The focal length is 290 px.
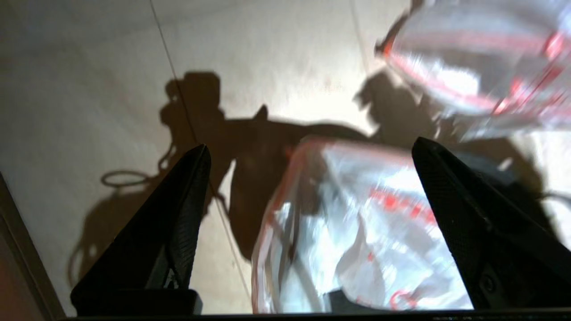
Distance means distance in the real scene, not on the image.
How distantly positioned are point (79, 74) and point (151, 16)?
145mm

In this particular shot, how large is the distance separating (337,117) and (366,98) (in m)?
0.060

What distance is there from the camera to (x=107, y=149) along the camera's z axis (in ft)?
1.522

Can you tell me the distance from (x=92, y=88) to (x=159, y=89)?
10.2 centimetres

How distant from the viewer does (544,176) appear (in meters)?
0.547

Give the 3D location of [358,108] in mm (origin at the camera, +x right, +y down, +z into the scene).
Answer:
(125, -96, 491)

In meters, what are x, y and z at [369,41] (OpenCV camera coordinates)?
(0.140, -0.205, 0.478)

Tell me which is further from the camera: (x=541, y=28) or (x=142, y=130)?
(x=142, y=130)

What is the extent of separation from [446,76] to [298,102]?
0.846ft

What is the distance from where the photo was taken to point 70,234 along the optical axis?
0.475 meters

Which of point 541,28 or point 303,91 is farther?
point 303,91

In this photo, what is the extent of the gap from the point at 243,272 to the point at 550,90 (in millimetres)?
555

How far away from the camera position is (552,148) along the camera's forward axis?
21.30 inches

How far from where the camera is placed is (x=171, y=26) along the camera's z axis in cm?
45.3

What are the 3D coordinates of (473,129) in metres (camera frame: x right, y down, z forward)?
(0.290, -0.054, 0.442)

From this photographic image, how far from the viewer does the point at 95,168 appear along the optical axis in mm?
466

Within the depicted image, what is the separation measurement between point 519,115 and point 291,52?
1.128 ft

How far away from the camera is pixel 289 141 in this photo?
0.488 m

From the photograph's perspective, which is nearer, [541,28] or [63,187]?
[541,28]

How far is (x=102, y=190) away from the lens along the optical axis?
1.545 ft

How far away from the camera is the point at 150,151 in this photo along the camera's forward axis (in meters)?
0.470
